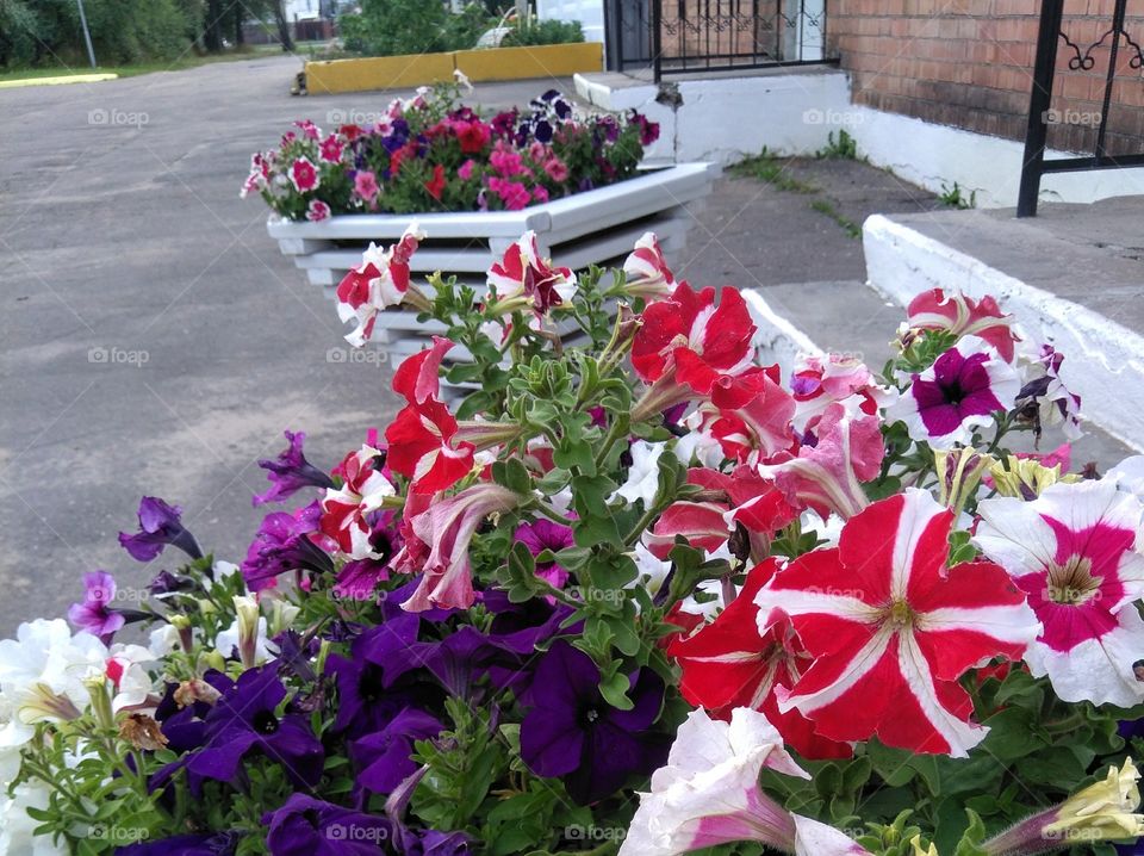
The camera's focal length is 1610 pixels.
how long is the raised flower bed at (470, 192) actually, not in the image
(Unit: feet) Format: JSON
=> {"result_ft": 3.8}
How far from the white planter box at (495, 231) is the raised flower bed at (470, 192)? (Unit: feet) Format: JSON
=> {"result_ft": 1.2}
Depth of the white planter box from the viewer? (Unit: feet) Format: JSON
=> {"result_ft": 11.7}
